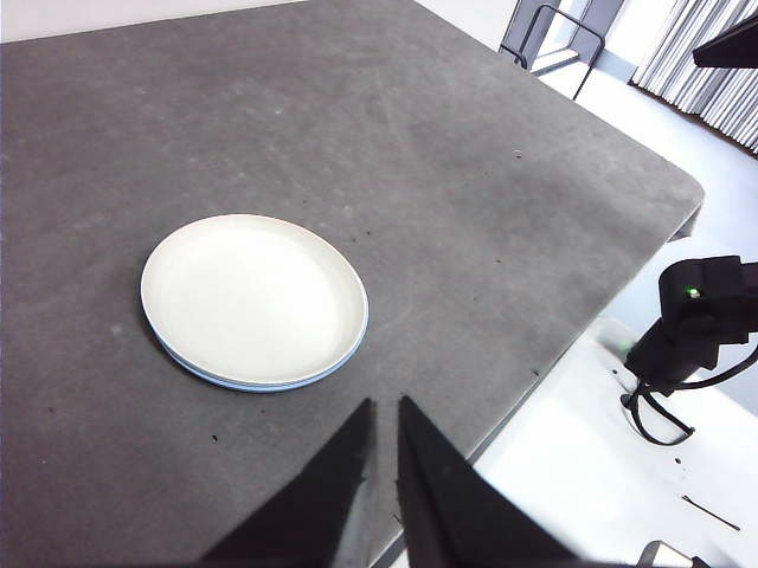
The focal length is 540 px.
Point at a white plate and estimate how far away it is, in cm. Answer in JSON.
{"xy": [254, 302], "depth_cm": 52.9}
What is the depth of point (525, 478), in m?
0.479
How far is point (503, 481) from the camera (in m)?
0.472
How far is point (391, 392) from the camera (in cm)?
50.4
